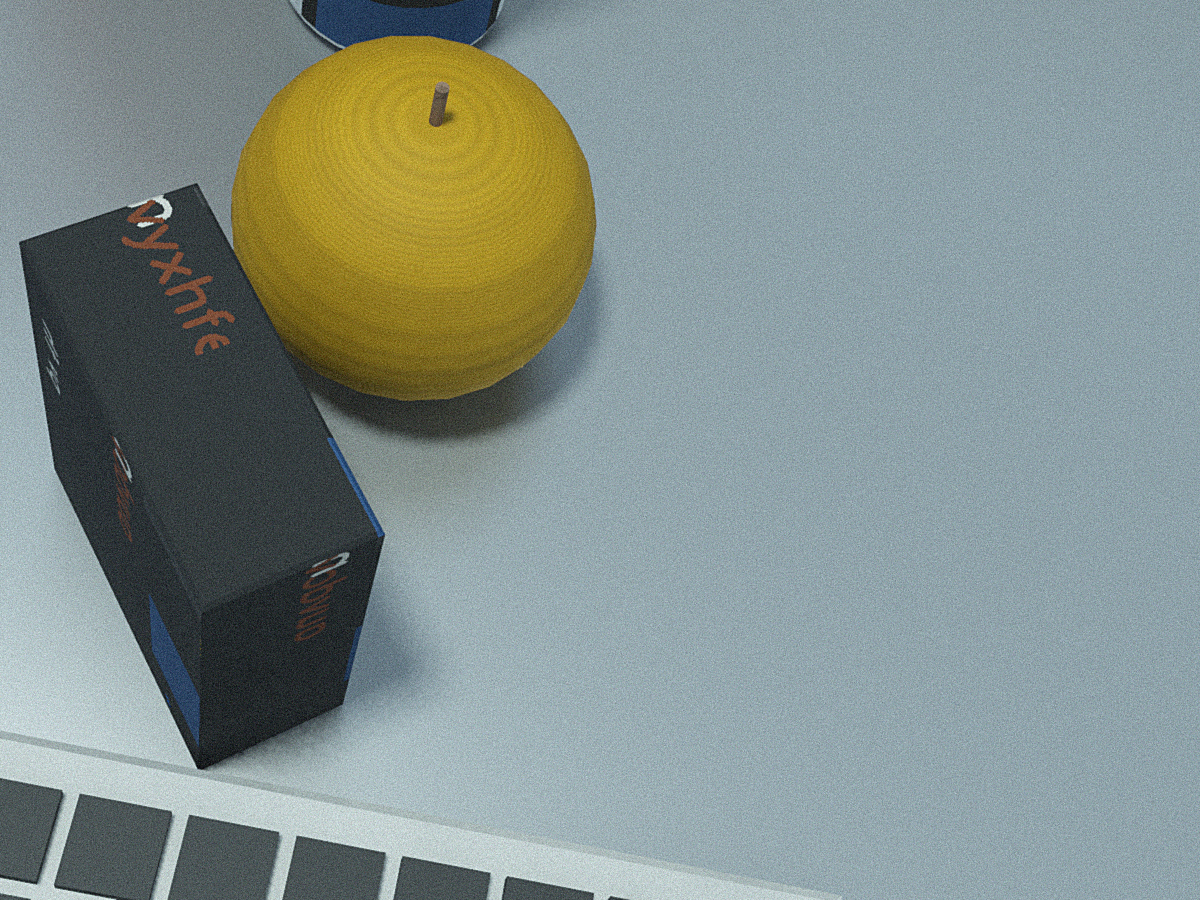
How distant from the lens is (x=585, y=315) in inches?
15.42

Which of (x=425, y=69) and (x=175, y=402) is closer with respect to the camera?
(x=175, y=402)

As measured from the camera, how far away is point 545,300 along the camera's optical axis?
1.105 ft

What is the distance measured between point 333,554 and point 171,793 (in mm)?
76

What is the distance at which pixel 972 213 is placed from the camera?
42.6cm

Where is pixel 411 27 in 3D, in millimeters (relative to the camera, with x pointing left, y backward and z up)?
(42, -395, 94)

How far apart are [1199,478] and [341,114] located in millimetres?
212

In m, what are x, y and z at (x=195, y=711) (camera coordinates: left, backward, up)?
(0.069, -0.303, -0.044)

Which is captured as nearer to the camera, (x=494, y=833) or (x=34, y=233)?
(x=494, y=833)

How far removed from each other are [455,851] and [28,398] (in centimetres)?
12.6

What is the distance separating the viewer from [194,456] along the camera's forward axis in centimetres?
26.6

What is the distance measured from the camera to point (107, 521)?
0.310m

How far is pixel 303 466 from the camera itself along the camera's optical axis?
0.269m

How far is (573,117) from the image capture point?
0.415 metres

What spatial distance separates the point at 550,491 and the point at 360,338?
0.061 metres

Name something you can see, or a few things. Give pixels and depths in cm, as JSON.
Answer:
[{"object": "box", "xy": [200, 471], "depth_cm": 26.6}]

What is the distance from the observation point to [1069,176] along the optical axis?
0.438 meters

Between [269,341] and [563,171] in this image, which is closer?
[269,341]
